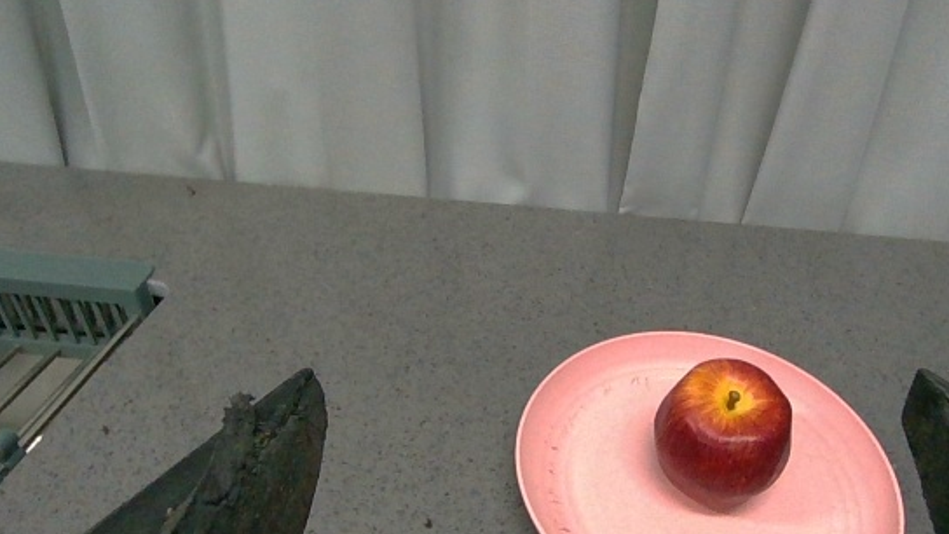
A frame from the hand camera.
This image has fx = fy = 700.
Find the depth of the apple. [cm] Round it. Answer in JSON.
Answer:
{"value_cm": 38}
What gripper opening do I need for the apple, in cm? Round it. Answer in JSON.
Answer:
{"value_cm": 8}
